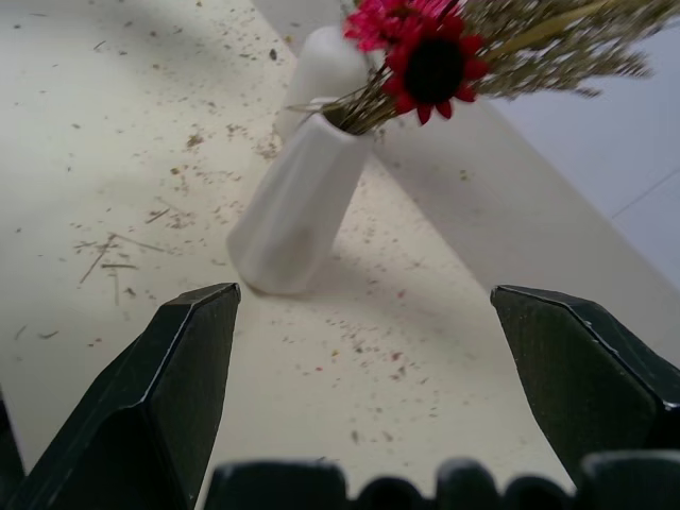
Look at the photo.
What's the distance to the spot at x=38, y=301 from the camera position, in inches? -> Roughly 9.8 in.
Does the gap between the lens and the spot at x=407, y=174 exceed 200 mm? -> Yes.
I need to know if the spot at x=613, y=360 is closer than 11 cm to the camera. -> Yes.
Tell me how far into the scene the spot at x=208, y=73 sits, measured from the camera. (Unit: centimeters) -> Roughly 46.1 cm.
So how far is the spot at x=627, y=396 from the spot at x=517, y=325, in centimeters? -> Roughly 3.4 cm.
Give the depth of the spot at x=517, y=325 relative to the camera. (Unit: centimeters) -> Roughly 9.6 cm.
